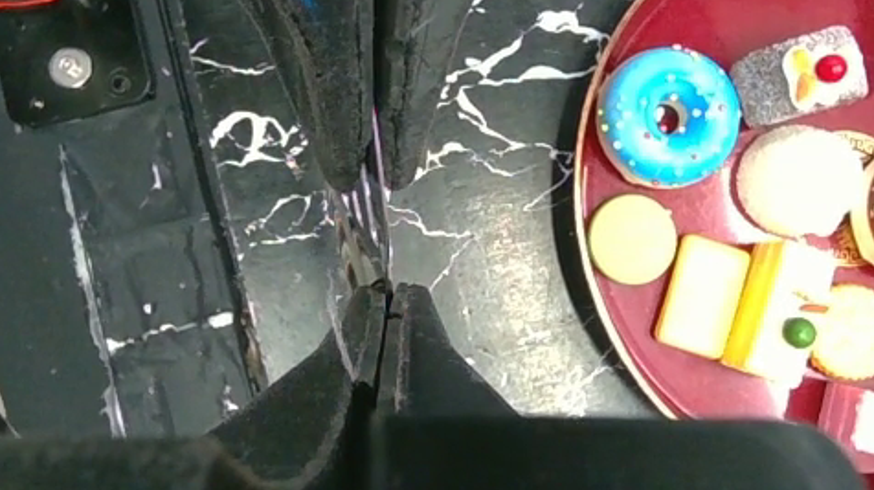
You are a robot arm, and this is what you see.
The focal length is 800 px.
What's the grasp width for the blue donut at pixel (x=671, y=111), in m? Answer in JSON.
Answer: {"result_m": 0.07}
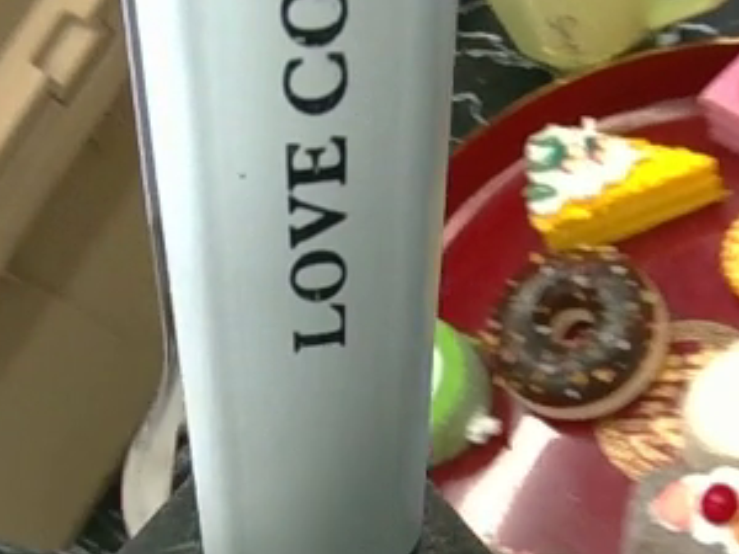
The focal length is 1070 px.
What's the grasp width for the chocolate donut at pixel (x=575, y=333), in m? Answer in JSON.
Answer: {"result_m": 0.07}
